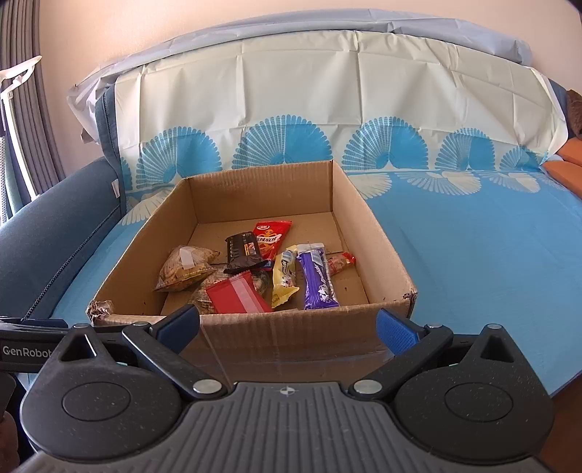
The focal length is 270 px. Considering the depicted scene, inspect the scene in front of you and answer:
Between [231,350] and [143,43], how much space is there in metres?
1.02

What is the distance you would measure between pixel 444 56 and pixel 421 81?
152mm

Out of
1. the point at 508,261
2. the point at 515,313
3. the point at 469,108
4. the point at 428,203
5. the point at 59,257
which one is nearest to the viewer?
the point at 515,313

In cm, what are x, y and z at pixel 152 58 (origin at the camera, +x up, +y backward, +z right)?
(55.1, -59.1, -40.3)

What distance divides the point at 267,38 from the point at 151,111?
1.266ft

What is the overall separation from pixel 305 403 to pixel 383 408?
0.02 m

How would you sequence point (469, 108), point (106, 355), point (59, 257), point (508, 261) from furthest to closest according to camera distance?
point (469, 108), point (59, 257), point (508, 261), point (106, 355)

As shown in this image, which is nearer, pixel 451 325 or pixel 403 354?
pixel 403 354

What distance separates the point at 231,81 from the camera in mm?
632

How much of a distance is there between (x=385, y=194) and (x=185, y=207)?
448 mm

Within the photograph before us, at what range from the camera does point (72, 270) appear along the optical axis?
46.3 cm

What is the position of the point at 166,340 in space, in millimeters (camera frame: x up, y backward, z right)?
(-38, -95, -48)

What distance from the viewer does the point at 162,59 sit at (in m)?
0.60

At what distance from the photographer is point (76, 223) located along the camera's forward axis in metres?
0.49

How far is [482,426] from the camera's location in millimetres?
36

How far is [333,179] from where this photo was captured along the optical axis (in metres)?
0.47

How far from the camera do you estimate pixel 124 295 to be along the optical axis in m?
0.26

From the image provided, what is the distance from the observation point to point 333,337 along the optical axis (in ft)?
0.63

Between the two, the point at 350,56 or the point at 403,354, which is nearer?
the point at 403,354

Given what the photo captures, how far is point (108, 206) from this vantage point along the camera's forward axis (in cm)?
62.4

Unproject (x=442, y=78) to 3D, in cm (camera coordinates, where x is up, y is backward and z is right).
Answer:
(51.2, -62.1, 47.5)

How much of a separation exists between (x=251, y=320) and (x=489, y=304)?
34.4cm

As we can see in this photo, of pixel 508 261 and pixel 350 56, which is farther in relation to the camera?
pixel 350 56
